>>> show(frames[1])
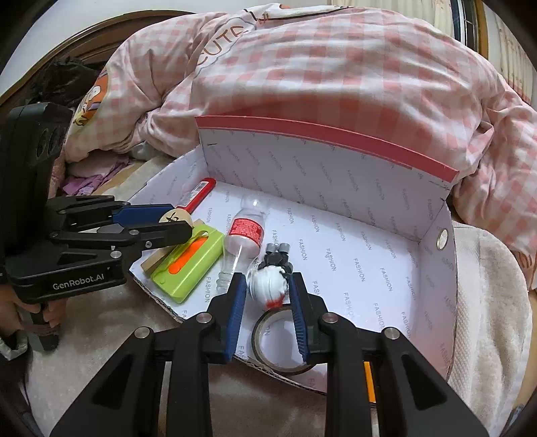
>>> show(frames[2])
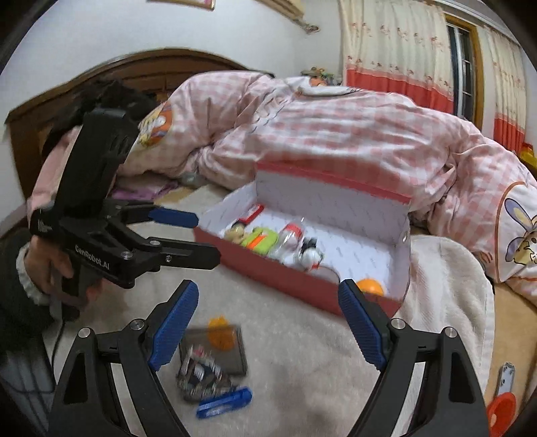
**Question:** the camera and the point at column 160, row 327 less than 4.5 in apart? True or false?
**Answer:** True.

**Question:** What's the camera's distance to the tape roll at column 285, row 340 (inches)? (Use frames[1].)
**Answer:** 5.0 in.

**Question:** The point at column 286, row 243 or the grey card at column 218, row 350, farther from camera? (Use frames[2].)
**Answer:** The point at column 286, row 243.

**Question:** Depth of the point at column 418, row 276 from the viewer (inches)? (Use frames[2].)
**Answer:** 9.0 in.

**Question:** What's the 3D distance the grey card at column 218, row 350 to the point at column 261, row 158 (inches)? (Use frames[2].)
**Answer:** 12.7 in.

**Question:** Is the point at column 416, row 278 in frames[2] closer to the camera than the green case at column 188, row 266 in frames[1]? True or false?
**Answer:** False.

